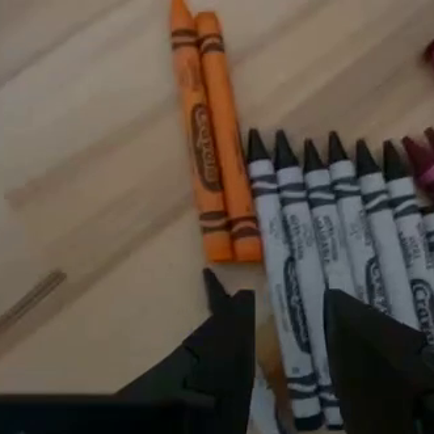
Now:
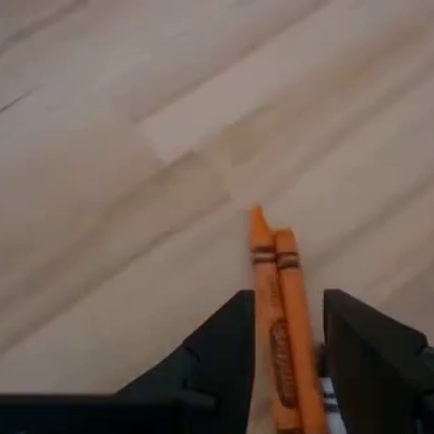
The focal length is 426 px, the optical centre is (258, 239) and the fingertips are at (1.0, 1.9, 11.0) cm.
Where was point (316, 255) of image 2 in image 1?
[243, 47]
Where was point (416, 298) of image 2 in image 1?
[354, 87]
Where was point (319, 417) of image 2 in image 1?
[246, 199]
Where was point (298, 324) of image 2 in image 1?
[222, 110]
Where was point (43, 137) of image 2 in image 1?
out of view
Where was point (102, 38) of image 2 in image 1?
out of view
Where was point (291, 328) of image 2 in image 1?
[215, 114]
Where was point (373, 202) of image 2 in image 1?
out of view
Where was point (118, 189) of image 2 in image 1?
out of view
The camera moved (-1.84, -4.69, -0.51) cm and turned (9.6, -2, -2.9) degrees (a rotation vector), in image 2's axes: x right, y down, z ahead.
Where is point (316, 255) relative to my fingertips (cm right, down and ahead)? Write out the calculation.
Same point in image 1: (243, 47)
Lens distortion: small
Corrected for the turn = (243, 47) rotated by (-9.6, 2, 2.9) degrees = (266, 127)
Parallax in y = 127 - 255 = -128 px
Pixels from centre = 127 - 239 = -112 px
Depth = (focal length × move down - pixels from centre × move ahead) / parallax = (426 × (-4.69) - (-112) × (-0.51)) / (-128) = (-1997.94 - 57.12) / (-128) = -2055.06 / (-128) = 16.1 cm
Right of the camera = (x - centre x) × depth / focal length = (316 - 258) × 16.1 / 426 = 2.2 cm
Down from the camera = (y - centre y) × depth / focal length = (255 - 239) × 16.1 / 426 = 0.6 cm
From the fingertips = (right, down, depth) - fingertips = (2.2, 0.6, 16.1) - (1.0, 1.9, 11.0) = (1.2, -1.3, 5.1) cm
Between the fingers? no
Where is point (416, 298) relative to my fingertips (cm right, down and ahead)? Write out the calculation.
Same point in image 1: (354, 87)
Lens distortion: small
Corrected for the turn = (354, 87) rotated by (-9.6, 2, 2.9) degrees = (371, 168)
Parallax in y = 168 - 298 = -130 px
Pixels from centre = 168 - 239 = -71 px
Depth = (focal length × move down - pixels from centre × move ahead) / parallax = (426 × (-4.69) - (-71) × (-0.51)) / (-130) = (-1997.94 - 36.21) / (-130) = -2034.15 / (-130) = 15.6 cm
Right of the camera = (x - centre x) × depth / focal length = (416 - 258) × 15.6 / 426 = 5.8 cm
Down from the camera = (y - centre y) × depth / focal length = (298 - 239) × 15.6 / 426 = 2.2 cm
From the fingertips = (right, down, depth) - fingertips = (5.8, 2.2, 15.6) - (1.0, 1.9, 11.0) = (4.8, 0.3, 4.6) cm
Between the fingers? no
